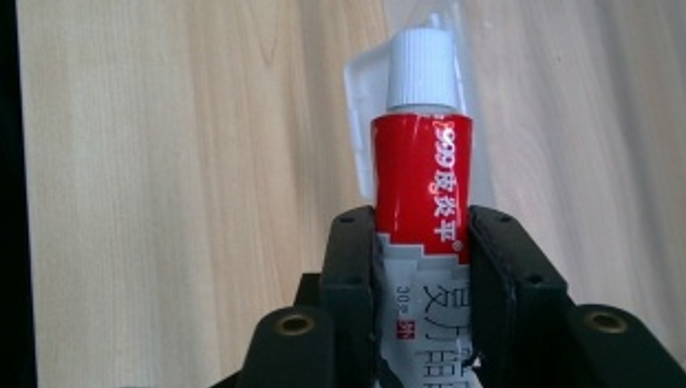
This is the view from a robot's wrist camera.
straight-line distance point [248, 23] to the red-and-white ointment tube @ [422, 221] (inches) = 9.1
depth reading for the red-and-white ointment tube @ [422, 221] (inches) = 3.5
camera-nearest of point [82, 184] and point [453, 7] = point [82, 184]
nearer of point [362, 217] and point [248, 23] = point [362, 217]
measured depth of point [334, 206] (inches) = 10.6
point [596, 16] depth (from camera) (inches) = 12.6
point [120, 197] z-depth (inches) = 10.1
